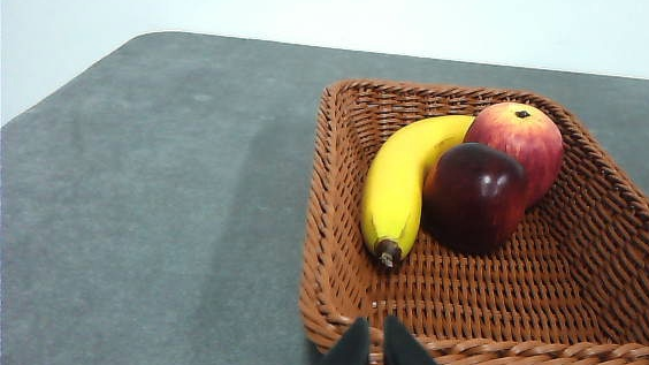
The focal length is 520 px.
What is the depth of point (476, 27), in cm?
70.2
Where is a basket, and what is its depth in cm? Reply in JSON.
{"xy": [646, 288], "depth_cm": 27.1}
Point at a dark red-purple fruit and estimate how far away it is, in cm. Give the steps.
Location: (474, 194)
Edges: (445, 246), (502, 152)
Size in the image = sqrt((502 - 445)^2 + (246 - 152)^2) = 110 px
Actual size ≈ 6.6 cm
Depth = focal length * actual size / size in the image = 520 * 6.6 / 110 = 31.2 cm
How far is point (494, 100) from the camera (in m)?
0.433
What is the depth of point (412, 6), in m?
0.686
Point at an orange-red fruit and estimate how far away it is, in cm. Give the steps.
Location: (518, 137)
Edges: (486, 107), (556, 179)
Size in the image = sqrt((556 - 486)^2 + (179 - 107)^2) = 100 px
Actual size ≈ 6.8 cm
Depth = focal length * actual size / size in the image = 520 * 6.8 / 100 = 35.4 cm
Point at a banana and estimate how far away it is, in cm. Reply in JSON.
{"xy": [396, 182], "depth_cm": 31.6}
